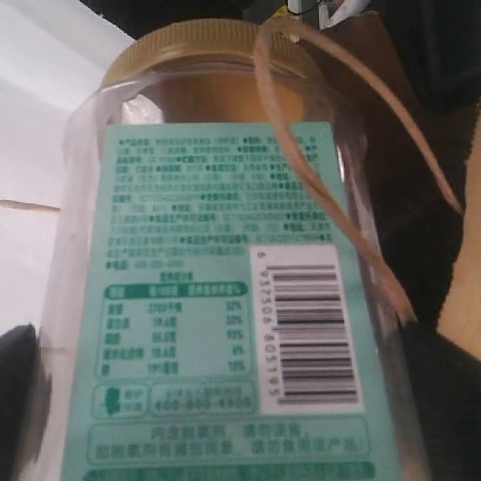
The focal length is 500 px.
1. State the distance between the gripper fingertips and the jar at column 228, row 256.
That's about 30 millimeters.
